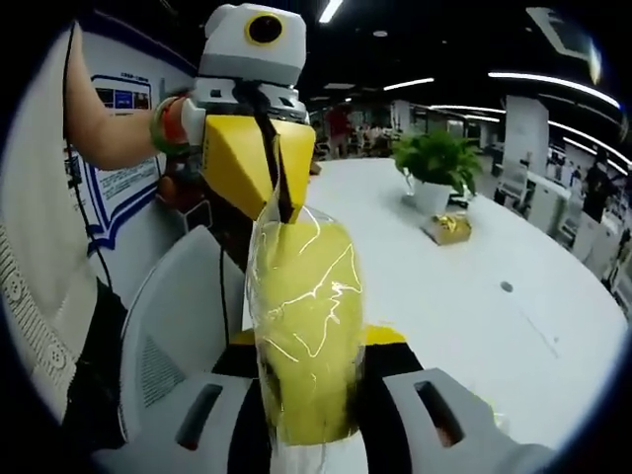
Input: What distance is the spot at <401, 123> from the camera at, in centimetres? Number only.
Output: 475.8
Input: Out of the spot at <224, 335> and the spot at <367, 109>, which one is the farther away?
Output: spot at <367, 109>
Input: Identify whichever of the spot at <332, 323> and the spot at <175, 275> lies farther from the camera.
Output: spot at <175, 275>
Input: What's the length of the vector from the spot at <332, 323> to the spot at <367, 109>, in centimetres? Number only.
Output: 607.9
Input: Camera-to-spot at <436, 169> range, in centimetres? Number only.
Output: 58.9
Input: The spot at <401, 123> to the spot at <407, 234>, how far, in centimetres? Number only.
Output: 548.6
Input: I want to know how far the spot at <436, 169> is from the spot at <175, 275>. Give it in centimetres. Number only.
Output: 76.2
